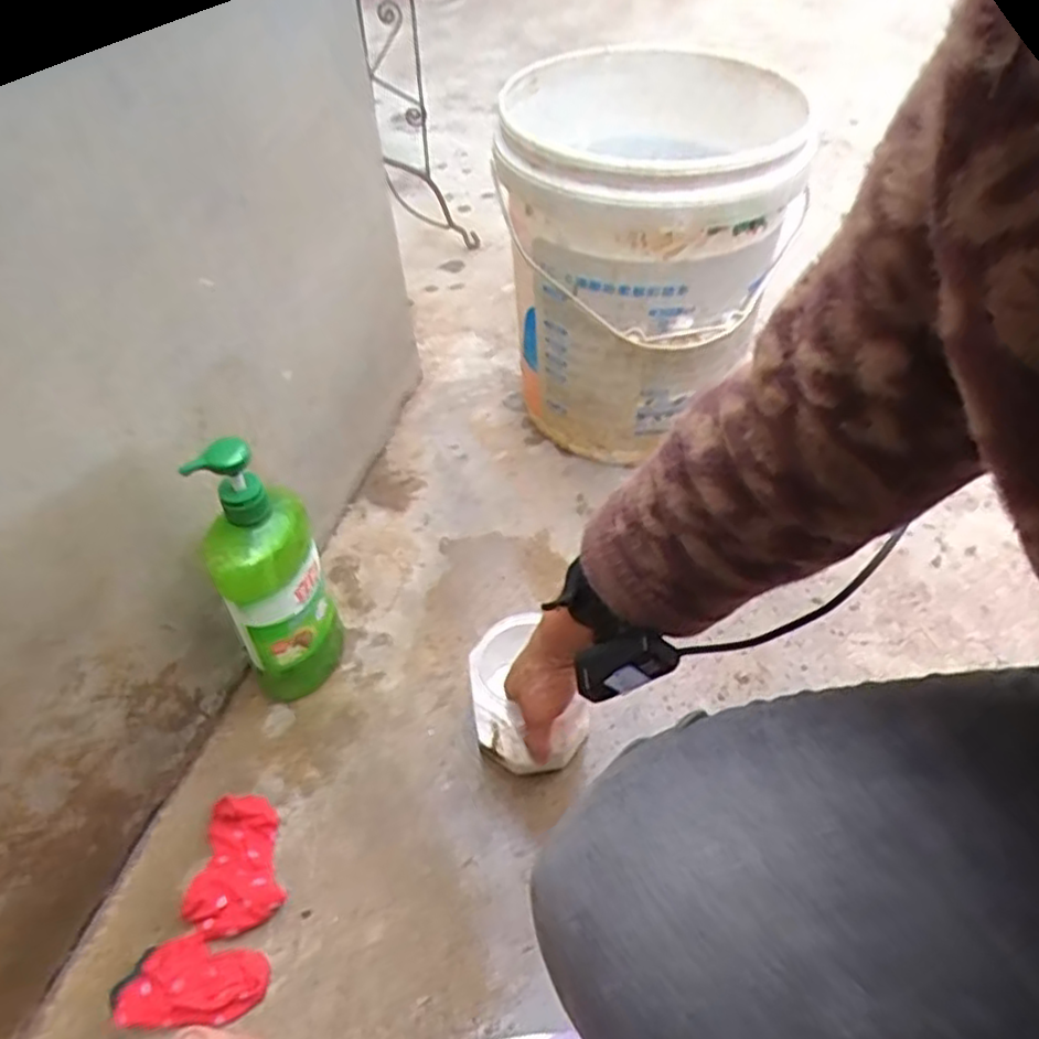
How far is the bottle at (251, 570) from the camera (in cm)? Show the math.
Opposite edges: (222, 438), (308, 695)
Real span ≈ 23.0 cm
Span in pixels = √((308 - 222)² + (695 - 438)²) = 271 px
Focal length ≈ 790 px
Depth = focal length × real span / span in pixels = 790 × 23.0 / 271 = 67.0 cm
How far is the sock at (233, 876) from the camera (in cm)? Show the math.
Opposite edges: (263, 797), (215, 940)
Real span ≈ 12.0 cm
Span in pixels = √((263 - 215)² + (940 - 797)²) = 151 px
Depth = focal length × real span / span in pixels = 790 × 12.0 / 151 = 62.8 cm
